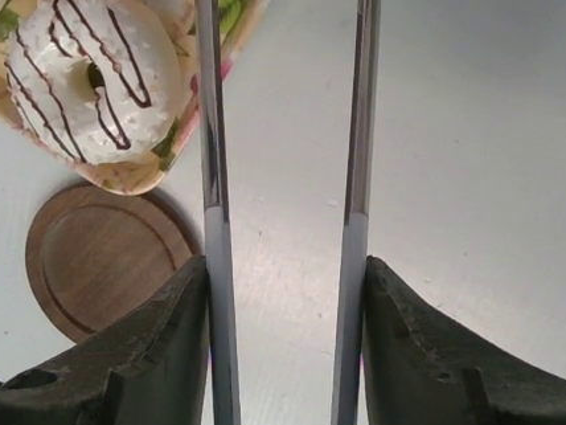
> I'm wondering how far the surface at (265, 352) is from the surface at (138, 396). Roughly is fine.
21 centimetres.
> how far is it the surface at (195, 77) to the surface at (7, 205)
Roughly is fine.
12 centimetres.
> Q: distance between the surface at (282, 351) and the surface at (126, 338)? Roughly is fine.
19 centimetres.
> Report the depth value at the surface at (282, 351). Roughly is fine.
27 centimetres.
